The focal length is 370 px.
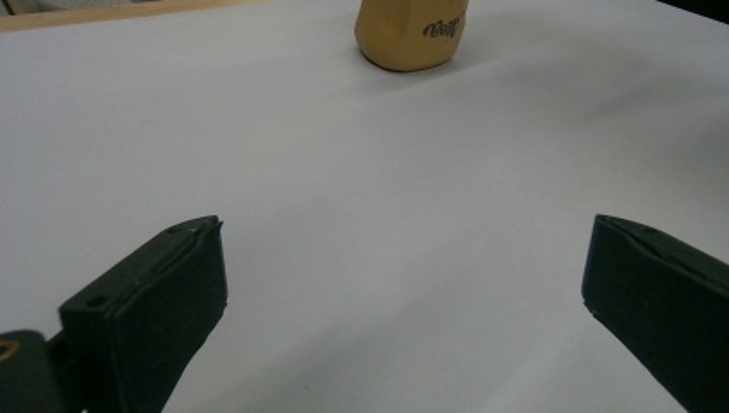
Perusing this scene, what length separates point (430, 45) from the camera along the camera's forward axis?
27.3cm

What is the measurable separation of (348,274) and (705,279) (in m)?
0.116

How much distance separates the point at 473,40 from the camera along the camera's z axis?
345 mm

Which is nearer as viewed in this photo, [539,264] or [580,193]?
[539,264]

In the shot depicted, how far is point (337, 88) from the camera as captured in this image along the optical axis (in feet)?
0.860

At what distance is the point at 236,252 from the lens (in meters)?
0.160

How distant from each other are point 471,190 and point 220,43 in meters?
0.229

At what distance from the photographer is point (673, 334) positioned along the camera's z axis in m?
0.067

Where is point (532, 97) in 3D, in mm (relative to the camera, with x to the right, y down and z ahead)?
(126, -83, 281)

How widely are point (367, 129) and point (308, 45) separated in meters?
0.122

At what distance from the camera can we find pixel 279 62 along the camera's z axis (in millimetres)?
281

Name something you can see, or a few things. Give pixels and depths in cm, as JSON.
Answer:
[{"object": "cup", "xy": [411, 33], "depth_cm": 26.2}]

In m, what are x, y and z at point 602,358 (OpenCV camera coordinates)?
(0.090, 0.058, 0.141)

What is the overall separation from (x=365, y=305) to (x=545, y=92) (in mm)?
236

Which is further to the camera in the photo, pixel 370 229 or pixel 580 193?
pixel 580 193

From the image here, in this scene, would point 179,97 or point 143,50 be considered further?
point 143,50

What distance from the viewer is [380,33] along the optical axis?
269 mm

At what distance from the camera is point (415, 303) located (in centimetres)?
15.1
